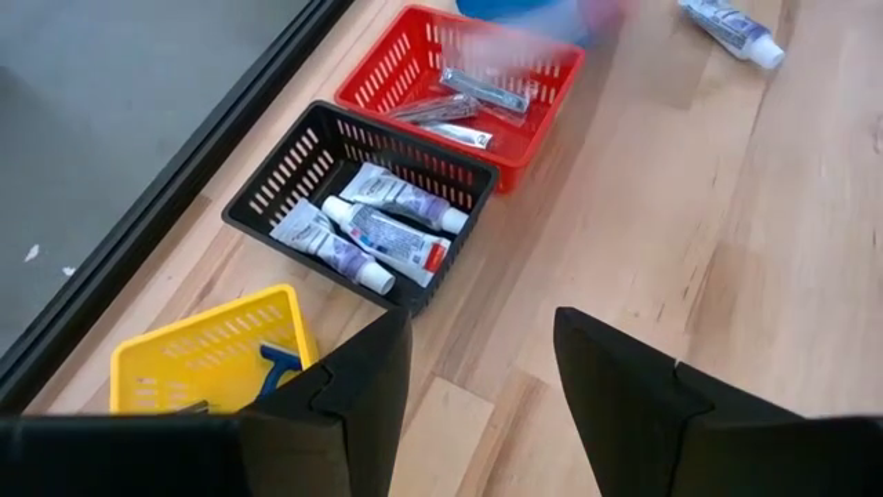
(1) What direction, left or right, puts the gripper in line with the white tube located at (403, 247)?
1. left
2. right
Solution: 1
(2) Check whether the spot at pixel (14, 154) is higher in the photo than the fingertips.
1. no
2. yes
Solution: 2
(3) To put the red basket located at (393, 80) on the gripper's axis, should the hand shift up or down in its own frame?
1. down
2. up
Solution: 2
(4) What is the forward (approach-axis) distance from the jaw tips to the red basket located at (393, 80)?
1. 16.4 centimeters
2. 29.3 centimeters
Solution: 2
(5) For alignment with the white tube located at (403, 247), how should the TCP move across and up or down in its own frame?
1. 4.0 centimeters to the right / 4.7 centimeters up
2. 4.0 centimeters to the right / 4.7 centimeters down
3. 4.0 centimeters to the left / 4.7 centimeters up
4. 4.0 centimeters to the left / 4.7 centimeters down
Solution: 4
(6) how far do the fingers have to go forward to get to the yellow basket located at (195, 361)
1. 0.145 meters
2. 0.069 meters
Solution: 1
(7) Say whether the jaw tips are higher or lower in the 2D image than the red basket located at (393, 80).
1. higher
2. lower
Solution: 2
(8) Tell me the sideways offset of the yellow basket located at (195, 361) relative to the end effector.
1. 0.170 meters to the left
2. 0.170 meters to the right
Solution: 1
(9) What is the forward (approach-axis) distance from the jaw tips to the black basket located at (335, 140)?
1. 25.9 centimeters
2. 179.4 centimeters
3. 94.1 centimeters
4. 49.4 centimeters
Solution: 1
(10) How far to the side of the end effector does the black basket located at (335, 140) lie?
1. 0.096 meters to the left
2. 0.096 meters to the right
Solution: 1
